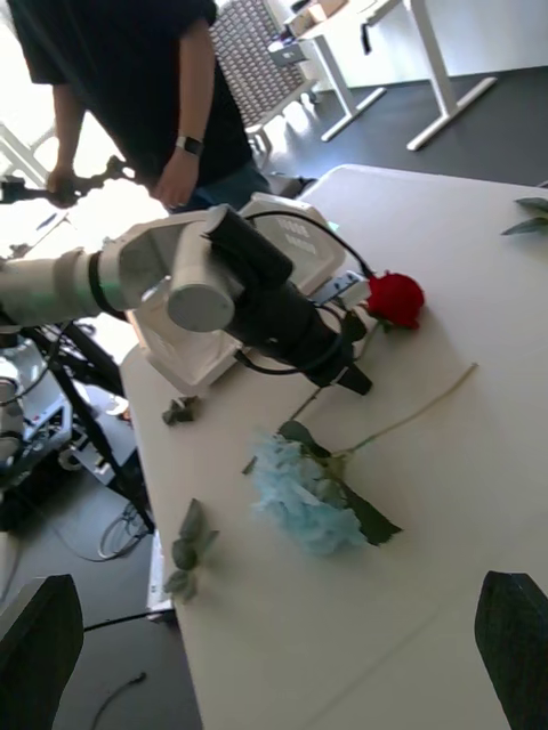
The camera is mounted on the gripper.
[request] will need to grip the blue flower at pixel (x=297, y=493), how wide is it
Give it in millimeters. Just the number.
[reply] 70
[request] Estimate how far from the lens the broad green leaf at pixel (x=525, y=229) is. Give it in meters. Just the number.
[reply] 0.578
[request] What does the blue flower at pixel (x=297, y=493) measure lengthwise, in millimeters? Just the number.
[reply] 135
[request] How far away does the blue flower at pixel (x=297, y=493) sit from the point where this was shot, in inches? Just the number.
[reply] 17.1
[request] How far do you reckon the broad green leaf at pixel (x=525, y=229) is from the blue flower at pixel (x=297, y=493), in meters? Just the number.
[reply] 0.453
